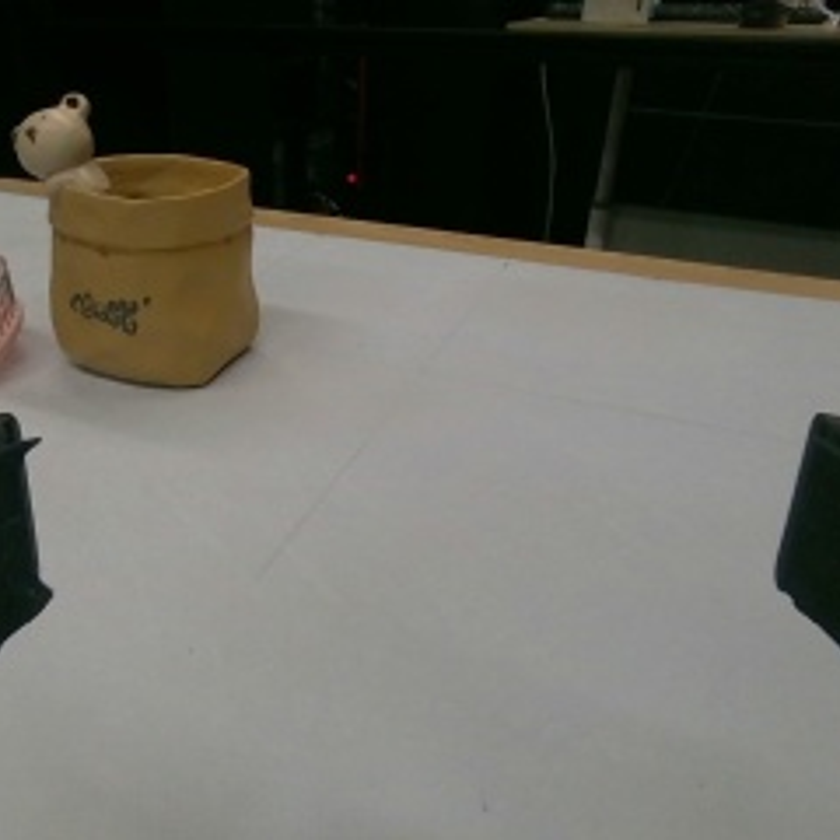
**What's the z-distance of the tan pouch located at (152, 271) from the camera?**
11.0 in

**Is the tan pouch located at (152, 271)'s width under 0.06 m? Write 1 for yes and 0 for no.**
0

